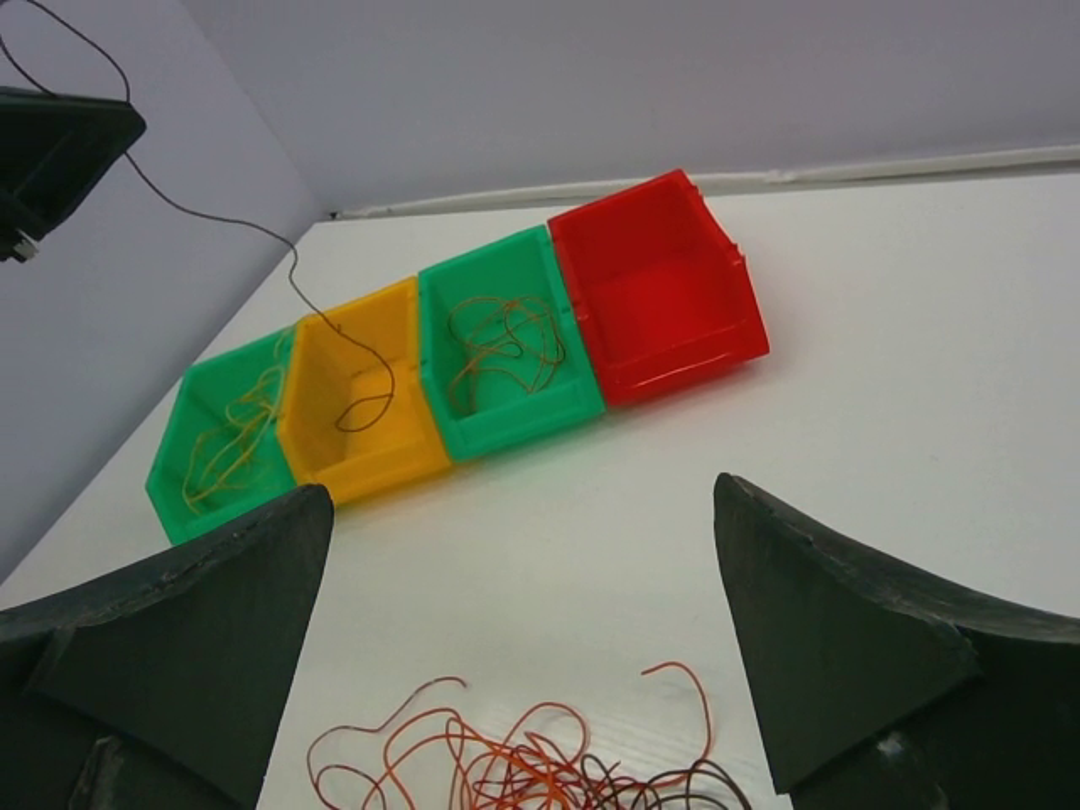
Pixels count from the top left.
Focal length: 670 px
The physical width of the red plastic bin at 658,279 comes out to 118 mm.
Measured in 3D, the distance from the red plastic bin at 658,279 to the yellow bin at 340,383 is 305 mm.
